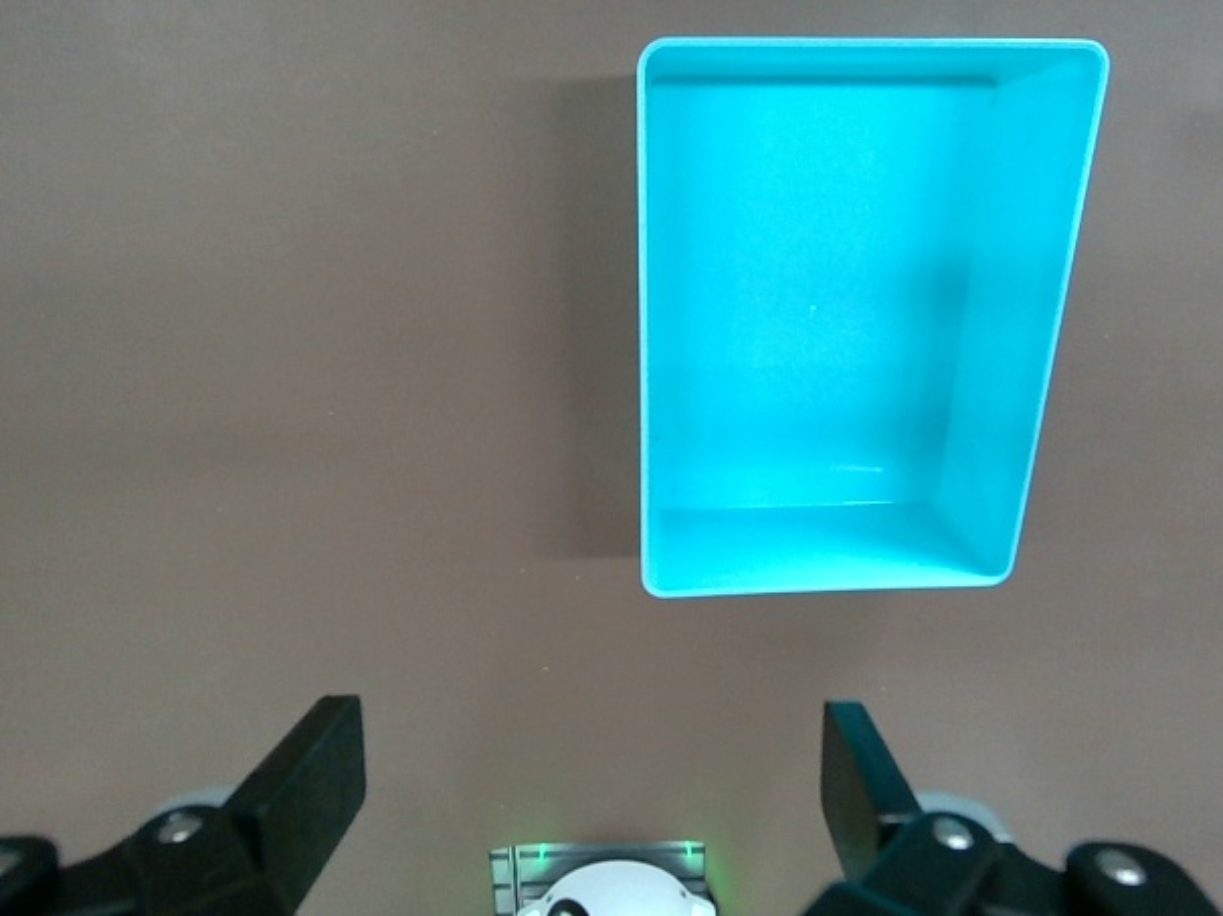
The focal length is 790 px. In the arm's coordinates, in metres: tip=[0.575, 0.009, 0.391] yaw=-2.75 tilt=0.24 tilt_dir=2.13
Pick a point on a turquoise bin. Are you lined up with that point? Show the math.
Turquoise bin: at (860, 207)
Where the gripper would land: (604, 324)
Offset right in the image ≈ 0.172 m
Offset up in the image ≈ 0.075 m
Image right, in the arm's axes = (cos(yaw), sin(yaw)) = (cos(-2.75), sin(-2.75)) = (-0.924, -0.382)
Image up, in the arm's axes = (-sin(yaw), cos(yaw)) = (0.382, -0.924)
Move = offset right × image right + offset up × image up = 0.172 × (-0.924, -0.382) + 0.075 × (0.382, -0.924) = (-0.130, -0.135) m
Target = tip + move = (0.575, 0.009) + (-0.130, -0.135) = (0.445, -0.126) m
Distance to move = √((-0.130)² + (-0.135)²) = 0.187 m
Lined up (within 0.02 m)? 0.187 ≥ 0.02, so no
